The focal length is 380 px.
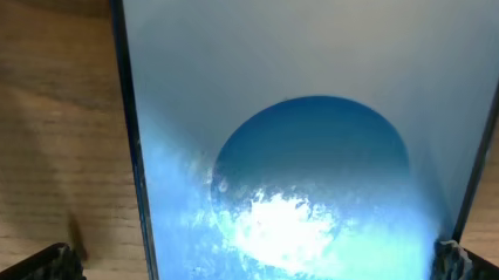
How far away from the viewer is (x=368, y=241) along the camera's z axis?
9.6 centimetres

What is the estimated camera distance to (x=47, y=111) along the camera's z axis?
0.272ft

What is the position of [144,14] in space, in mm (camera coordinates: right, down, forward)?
(-20, -24, 74)

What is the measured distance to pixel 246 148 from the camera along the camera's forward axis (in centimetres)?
8.5

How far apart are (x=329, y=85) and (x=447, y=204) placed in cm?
4.5

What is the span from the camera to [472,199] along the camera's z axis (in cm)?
9.5

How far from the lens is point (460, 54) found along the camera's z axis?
0.078 m

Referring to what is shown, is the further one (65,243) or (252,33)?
(65,243)

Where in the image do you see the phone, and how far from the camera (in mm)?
(318,133), 84 mm

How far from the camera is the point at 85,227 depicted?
9.6 centimetres

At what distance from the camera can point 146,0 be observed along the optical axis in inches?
2.87

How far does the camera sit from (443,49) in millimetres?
77

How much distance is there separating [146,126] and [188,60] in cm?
1.8

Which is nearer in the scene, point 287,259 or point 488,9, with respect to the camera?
point 488,9

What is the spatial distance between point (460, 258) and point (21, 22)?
0.355 ft

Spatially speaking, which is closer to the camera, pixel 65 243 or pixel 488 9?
pixel 488 9

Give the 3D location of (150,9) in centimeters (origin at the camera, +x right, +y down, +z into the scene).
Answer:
(-1.9, -2.5, 7.3)

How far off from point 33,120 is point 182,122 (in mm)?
32
